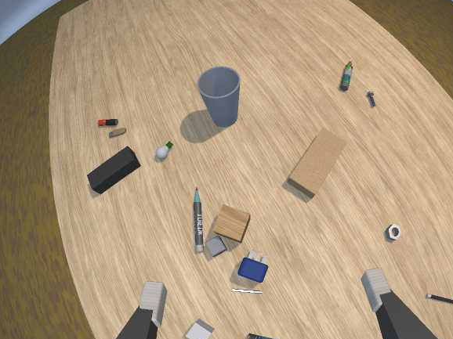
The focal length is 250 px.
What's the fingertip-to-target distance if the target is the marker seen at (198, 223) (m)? 0.302
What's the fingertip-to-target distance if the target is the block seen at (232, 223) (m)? 0.258
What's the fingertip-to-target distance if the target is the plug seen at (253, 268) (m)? 0.250
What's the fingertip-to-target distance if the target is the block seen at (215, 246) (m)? 0.275
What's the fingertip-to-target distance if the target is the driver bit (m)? 0.288
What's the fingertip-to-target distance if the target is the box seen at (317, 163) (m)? 0.331
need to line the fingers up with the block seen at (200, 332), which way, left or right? left
